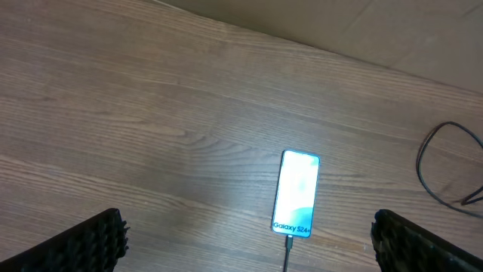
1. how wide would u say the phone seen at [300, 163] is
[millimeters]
~74 mm
